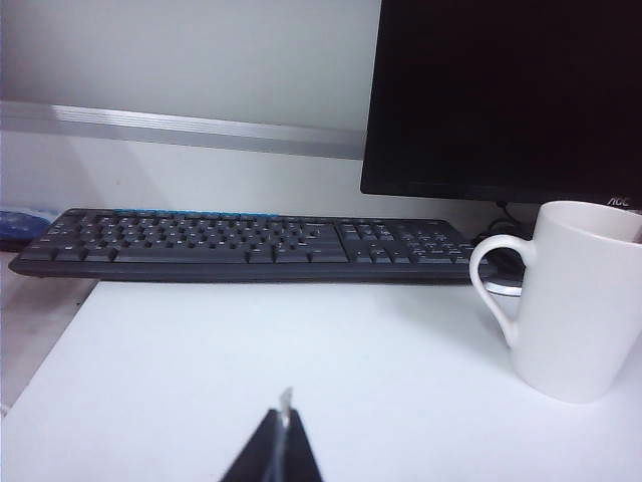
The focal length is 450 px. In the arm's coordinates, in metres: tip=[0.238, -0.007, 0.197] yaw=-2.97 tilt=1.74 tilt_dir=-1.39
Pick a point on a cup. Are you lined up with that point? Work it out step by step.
Cup: at (582, 301)
Spot straight below the gripper: below the picture
Offset right in the picture ≈ 0.172 m
Offset up in the picture ≈ 0.181 m
Picture right, in the arm's axes = (cos(yaw), sin(yaw)) = (cos(-2.97), sin(-2.97)) = (-0.985, -0.171)
Picture up, in the arm's axes = (-sin(yaw), cos(yaw)) = (0.171, -0.985)
Move = offset right * picture right + offset up * picture up = 0.172 * (-0.985, -0.171) + 0.181 * (0.171, -0.985) = (-0.138, -0.208) m
Target = tip + move = (0.238, -0.007) + (-0.138, -0.208) = (0.100, -0.215) m
Distance to move = sqrt((-0.138)^2 + (-0.208)^2) = 0.250 m
Lined up (within 0.02 m)? 0.250 >= 0.02, so no
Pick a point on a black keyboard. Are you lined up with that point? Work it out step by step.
Black keyboard: at (241, 241)
Spot straight below the gripper: below the picture
Offset right in the picture ≈ -0.069 m
Offset up in the picture ≈ 0.339 m
Picture right, in the arm's axes = (cos(yaw), sin(yaw)) = (cos(-2.97), sin(-2.97)) = (-0.985, -0.171)
Picture up, in the arm's axes = (-sin(yaw), cos(yaw)) = (0.171, -0.985)
Move = offset right * picture right + offset up * picture up = -0.069 * (-0.985, -0.171) + 0.339 * (0.171, -0.985) = (0.126, -0.322) m
Target = tip + move = (0.238, -0.007) + (0.126, -0.322) = (0.364, -0.329) m
Distance to move = sqrt(0.126^2 + (-0.322)^2) = 0.346 m
Lined up (within 0.02 m)? 0.346 >= 0.02, so no
